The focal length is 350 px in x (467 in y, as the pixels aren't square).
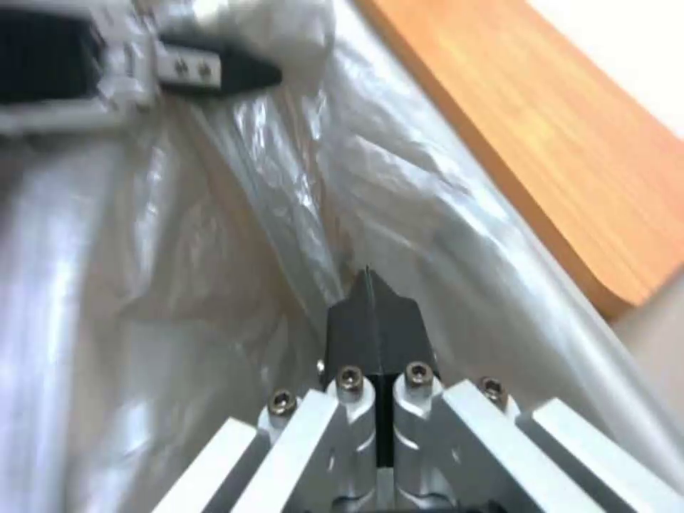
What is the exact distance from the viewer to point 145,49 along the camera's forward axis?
149mm

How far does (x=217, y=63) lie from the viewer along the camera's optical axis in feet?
0.55

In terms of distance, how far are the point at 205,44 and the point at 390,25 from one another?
17.8cm

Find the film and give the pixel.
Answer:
[214, 284]

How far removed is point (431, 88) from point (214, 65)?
6.54 inches

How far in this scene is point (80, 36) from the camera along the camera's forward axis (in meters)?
0.13

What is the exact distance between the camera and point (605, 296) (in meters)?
0.20

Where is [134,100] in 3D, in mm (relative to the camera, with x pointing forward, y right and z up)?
(149, -91, 52)

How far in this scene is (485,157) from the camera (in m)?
0.24

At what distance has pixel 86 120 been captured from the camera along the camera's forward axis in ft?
0.46

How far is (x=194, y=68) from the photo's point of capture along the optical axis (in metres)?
0.16

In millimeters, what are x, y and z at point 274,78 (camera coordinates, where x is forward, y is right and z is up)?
(186, -37, 73)

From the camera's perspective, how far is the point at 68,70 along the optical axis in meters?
0.13
